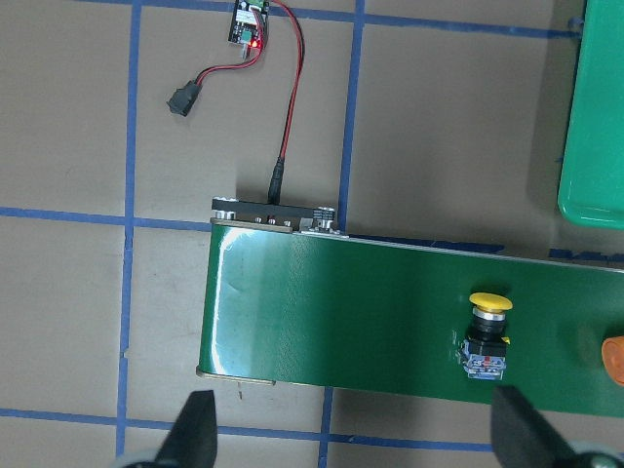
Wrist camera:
Measured point to point, the surface at (370,371) and the surface at (202,121) are 32.1 cm apart.
Of the surface at (370,371) and the surface at (130,436), the camera is farther from the surface at (130,436).
The surface at (202,121) lies at roughly 49.9 cm from the camera.
The depth of the surface at (152,18) is 48.8 cm.
